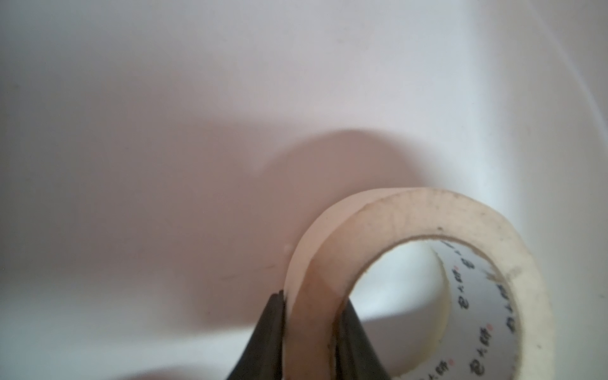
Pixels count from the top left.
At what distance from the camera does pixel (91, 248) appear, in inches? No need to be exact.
The depth is 4 inches.

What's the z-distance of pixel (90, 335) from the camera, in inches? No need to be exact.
It's about 4 inches away.

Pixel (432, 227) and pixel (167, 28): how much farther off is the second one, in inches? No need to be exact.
Something like 1 inch.

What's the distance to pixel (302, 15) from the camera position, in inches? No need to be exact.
I'd say 5 inches.

